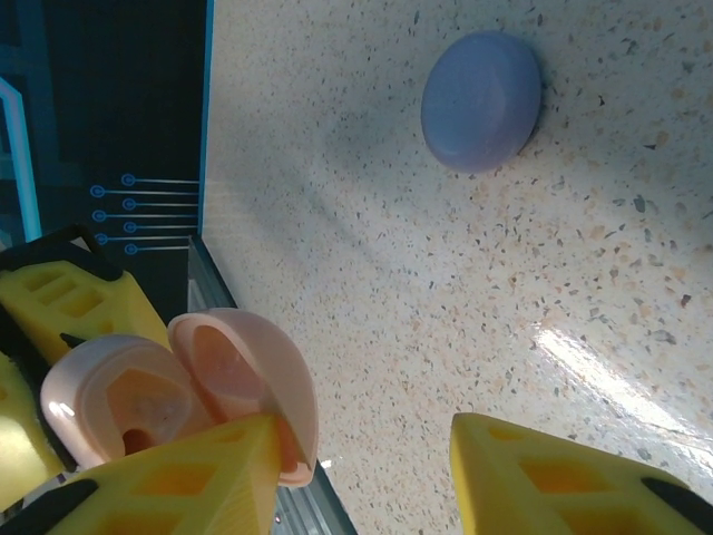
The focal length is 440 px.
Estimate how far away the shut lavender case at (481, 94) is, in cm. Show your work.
Actual size ≈ 4.7 cm
Edge pixels: (477, 172), (485, 31)
Size in pixels = sqrt((485 - 477)^2 + (172 - 31)^2) = 141 px
Depth = focal length * actual size / size in pixels = 440 * 4.7 / 141 = 14.7 cm
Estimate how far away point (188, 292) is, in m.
0.733
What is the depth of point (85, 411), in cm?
7.5
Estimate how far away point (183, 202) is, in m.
0.664
